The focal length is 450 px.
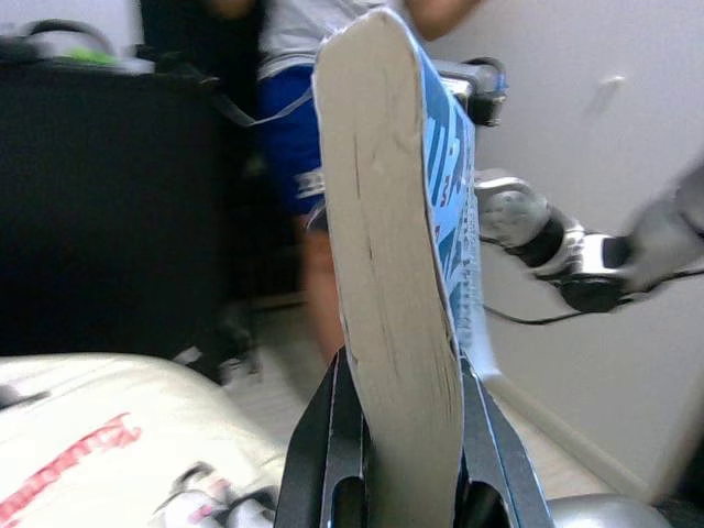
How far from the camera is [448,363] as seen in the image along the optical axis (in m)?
0.062

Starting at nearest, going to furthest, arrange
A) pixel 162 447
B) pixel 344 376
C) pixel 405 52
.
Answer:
pixel 405 52 < pixel 344 376 < pixel 162 447

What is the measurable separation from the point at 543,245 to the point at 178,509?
39.6 cm

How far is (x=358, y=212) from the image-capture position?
0.063 metres

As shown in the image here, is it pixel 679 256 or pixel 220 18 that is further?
pixel 220 18

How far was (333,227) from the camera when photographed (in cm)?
6.6

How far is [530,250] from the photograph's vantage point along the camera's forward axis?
1.275 feet

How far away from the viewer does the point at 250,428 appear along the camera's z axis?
1.730ft

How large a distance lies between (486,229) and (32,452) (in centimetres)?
48.8

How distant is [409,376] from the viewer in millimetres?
65

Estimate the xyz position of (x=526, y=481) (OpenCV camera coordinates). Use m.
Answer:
(0.026, 0.033, 0.066)

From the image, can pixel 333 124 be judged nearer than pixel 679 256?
Yes

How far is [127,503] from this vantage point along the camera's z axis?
399 mm

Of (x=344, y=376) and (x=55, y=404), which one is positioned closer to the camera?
(x=344, y=376)

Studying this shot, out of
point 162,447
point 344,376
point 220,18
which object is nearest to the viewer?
point 344,376

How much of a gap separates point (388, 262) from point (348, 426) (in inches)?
1.14

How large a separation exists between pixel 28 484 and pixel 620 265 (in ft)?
1.860

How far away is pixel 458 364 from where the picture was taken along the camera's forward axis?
6.2 centimetres

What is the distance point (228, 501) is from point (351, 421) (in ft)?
1.321

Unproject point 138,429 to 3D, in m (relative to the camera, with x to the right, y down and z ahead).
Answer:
(-0.234, 0.183, 0.485)

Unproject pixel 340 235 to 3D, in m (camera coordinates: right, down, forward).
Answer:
(-0.002, -0.004, 0.066)

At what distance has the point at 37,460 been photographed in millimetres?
438

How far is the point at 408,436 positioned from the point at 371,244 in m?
0.030
